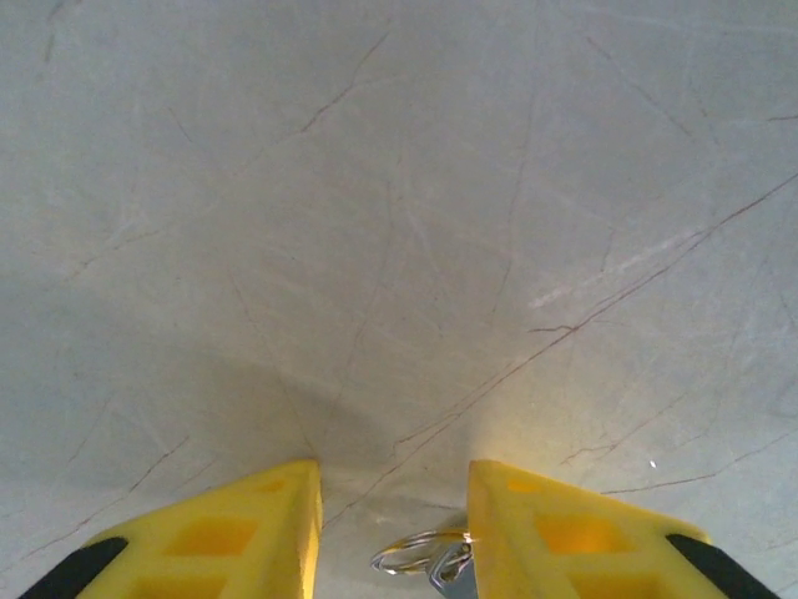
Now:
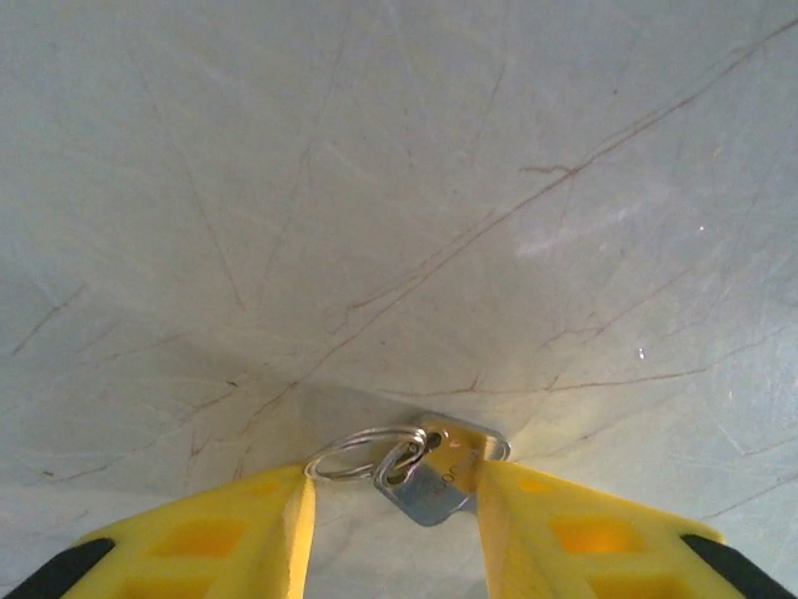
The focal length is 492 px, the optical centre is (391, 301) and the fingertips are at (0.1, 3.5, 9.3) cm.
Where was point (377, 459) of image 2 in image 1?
[432, 555]
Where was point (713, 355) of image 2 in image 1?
[721, 461]
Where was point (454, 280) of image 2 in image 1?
[482, 416]
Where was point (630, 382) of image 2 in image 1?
[646, 488]
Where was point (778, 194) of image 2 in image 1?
[754, 330]
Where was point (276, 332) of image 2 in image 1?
[337, 464]
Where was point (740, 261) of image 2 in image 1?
[730, 384]
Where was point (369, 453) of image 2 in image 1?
[426, 550]
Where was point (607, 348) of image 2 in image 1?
[621, 462]
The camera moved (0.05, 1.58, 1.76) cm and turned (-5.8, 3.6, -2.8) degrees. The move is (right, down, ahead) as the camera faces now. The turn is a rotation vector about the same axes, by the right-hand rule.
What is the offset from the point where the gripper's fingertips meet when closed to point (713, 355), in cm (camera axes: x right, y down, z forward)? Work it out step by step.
Same point in image 1: (721, 461)
Lens distortion: small
With the camera's turn undone = (721, 461) rotated by (5.8, -3.6, 2.8) degrees = (663, 417)
Disparity in y = 417 - 355 = 62 px
Pixels from centre = 417 - 301 = 116 px
Depth = (focal length * move down - pixels from centre * move ahead) / disparity = (492 * 1.58 - 116 * 1.76) / 62 = (777.36 - 204.16) / 62 = 573.2 / 62 = 9.2 cm
Right of the camera = (x - centre x) * depth / focal length = (713 - 391) * 9.2 / 492 = 6.0 cm
Down from the camera = (y - centre y) * depth / focal length = (355 - 301) * 9.2 / 492 = 1.0 cm
Offset = (right, down, depth) - fingertips = (6.0, 1.0, 9.2) - (0.1, 3.5, 9.3) = (5.9, -2.5, -0.1) cm
Is that point where the fingertips would close? no
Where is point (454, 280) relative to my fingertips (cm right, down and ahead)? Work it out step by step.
Same point in image 1: (482, 416)
Lens distortion: small
With the camera's turn undone = (482, 416) rotated by (5.8, -3.6, 2.8) degrees = (445, 367)
Disparity in y = 367 - 280 = 87 px
Pixels from centre = 367 - 301 = 66 px
Depth = (focal length * move down - pixels from centre * move ahead) / disparity = (492 * 1.58 - 66 * 1.76) / 87 = (777.36 - 116.16) / 87 = 661.2 / 87 = 7.6 cm
Right of the camera = (x - centre x) * depth / focal length = (454 - 391) * 7.6 / 492 = 1.0 cm
Down from the camera = (y - centre y) * depth / focal length = (280 - 301) * 7.6 / 492 = -0.3 cm
Offset = (right, down, depth) - fingertips = (1.0, -0.3, 7.6) - (0.1, 3.5, 9.3) = (0.9, -3.8, -1.7) cm
Is that point where the fingertips would close? no
